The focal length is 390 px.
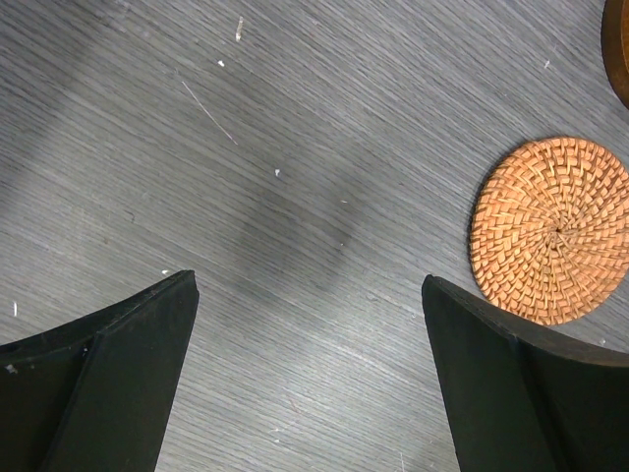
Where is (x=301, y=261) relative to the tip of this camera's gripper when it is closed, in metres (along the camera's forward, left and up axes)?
(0.047, 0.005, 0.005)

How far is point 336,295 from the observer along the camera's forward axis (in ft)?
0.67

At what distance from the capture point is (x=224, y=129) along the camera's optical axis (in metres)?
0.18

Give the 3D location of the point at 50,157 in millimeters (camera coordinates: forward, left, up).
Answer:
(171, 118, 36)

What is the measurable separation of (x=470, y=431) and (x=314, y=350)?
0.11 m

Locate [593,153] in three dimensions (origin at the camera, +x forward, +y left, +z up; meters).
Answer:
(0.210, -0.153, 0.046)

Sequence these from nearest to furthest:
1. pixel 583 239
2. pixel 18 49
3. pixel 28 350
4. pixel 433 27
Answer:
pixel 28 350 → pixel 18 49 → pixel 433 27 → pixel 583 239

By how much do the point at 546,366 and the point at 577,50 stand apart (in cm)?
20.8

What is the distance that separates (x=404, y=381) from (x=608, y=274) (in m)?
0.14

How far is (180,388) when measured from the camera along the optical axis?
0.20m

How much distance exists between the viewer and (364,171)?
0.642 feet

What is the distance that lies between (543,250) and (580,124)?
0.239 ft

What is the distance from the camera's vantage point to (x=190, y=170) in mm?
182

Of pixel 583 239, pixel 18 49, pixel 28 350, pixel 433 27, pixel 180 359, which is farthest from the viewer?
pixel 583 239

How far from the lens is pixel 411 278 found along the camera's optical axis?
208 mm

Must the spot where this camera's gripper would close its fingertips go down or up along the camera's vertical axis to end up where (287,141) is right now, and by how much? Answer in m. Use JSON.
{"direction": "up", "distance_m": 0.064}

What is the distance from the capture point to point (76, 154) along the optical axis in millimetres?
172

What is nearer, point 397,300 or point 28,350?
point 28,350

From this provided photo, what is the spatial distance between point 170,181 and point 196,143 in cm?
2.2

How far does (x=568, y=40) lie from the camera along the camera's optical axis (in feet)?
0.67

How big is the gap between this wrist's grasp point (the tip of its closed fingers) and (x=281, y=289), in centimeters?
5.1

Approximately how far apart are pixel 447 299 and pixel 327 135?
0.10 metres

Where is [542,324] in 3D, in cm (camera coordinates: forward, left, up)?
(22.1, -13.2, -5.0)

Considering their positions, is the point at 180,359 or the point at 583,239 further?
the point at 583,239

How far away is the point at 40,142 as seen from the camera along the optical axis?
169 mm

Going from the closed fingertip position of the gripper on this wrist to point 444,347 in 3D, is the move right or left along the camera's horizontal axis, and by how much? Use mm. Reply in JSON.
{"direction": "right", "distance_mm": 44}
